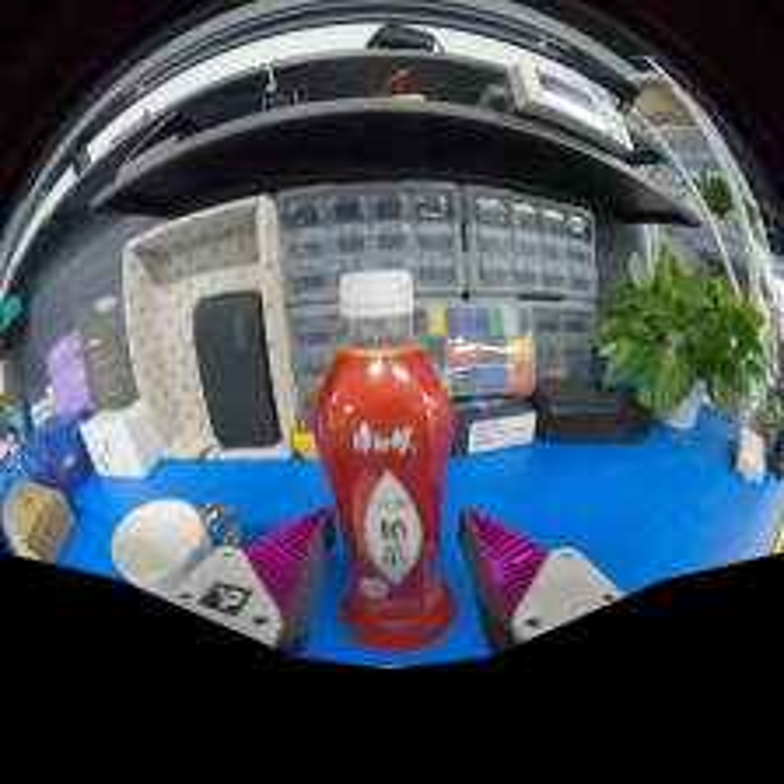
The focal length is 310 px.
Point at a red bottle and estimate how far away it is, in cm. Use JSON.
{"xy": [383, 414], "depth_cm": 11.0}
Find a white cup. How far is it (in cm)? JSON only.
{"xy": [155, 544], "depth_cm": 16.5}
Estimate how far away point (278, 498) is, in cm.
32.3
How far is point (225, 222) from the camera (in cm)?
32.1
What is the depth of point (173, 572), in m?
0.12
